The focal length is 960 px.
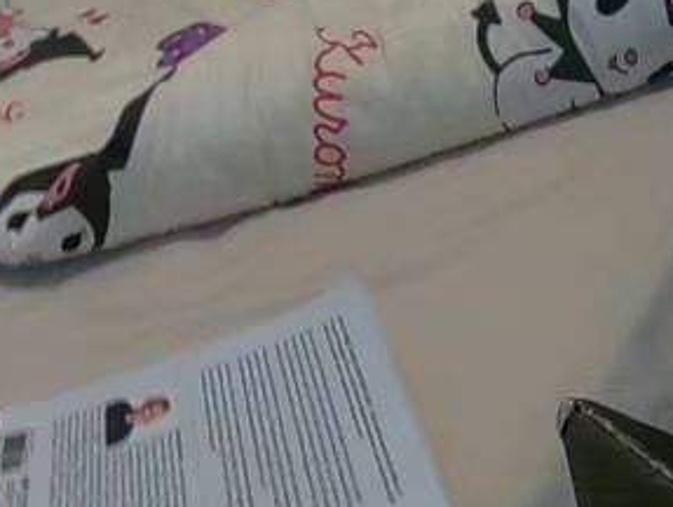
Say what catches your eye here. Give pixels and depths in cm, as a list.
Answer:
- book (202, 480): 41.6 cm

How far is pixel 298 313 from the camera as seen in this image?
1.606 feet

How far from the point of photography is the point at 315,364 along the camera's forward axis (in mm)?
456

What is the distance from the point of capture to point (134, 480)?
0.426 meters

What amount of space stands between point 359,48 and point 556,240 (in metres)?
0.197

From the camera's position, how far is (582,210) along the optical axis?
1.843 feet

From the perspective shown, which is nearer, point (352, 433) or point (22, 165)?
point (352, 433)

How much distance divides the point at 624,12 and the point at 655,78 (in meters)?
0.053

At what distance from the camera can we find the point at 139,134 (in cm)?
63.7

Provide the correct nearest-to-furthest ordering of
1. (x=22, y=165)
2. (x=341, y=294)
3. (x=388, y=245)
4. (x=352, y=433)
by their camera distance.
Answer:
(x=352, y=433) < (x=341, y=294) < (x=388, y=245) < (x=22, y=165)

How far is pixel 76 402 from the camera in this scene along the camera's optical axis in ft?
1.569

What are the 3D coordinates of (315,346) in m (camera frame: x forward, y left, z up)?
(0.467, 0.011, -0.045)

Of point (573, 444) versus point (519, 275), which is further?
point (519, 275)

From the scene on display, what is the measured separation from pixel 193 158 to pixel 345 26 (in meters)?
0.137

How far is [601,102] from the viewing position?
2.194 feet

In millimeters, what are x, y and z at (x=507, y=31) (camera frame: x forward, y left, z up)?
(643, -108, 142)

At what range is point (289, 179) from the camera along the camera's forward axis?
657 millimetres

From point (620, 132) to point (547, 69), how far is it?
62mm
